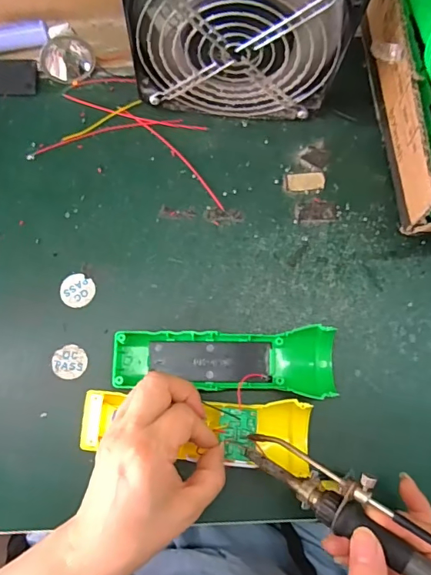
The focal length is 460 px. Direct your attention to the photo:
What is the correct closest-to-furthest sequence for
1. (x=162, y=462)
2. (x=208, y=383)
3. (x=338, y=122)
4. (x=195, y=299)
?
1. (x=162, y=462)
2. (x=208, y=383)
3. (x=195, y=299)
4. (x=338, y=122)

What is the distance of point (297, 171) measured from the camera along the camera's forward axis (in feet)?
1.28

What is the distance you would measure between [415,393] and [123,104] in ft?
1.10

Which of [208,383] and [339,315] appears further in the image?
[339,315]

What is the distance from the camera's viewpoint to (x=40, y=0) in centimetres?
39.3

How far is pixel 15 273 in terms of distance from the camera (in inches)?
14.32

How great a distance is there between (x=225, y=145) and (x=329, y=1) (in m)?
0.14

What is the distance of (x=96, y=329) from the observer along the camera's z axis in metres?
0.36

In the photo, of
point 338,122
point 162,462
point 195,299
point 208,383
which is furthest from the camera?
point 338,122

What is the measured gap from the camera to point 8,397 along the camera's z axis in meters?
0.34

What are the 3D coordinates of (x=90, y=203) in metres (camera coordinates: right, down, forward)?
(-0.105, -0.069, 0.381)

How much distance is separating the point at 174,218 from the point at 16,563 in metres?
0.27

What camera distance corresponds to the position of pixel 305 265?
373 mm

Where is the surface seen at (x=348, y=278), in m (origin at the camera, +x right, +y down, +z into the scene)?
(0.105, -0.006, 0.371)

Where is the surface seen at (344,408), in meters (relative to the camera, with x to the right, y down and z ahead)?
(0.097, 0.092, 0.349)

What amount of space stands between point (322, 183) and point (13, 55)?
0.29 meters

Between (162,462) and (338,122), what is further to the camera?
(338,122)

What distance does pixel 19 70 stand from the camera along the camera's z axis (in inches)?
15.55

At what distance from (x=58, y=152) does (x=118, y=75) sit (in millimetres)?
89

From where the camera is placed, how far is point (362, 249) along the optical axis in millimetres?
378

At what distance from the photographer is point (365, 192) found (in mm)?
389

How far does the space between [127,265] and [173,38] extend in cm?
16.4

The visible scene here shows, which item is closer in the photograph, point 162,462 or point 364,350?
point 162,462
